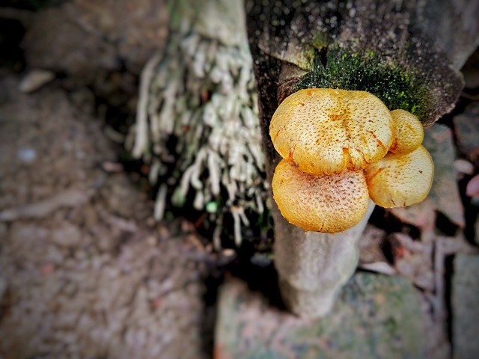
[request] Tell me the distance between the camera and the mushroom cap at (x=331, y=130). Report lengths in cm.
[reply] Roughly 25.3 cm.
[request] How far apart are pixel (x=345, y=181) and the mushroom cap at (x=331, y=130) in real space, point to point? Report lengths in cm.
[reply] Roughly 3.4 cm.
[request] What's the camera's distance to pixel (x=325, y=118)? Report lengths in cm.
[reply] Roughly 25.5 cm.
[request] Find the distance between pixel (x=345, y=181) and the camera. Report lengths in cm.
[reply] Roughly 27.0 cm.
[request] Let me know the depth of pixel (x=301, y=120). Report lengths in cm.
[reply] Roughly 25.5 cm.
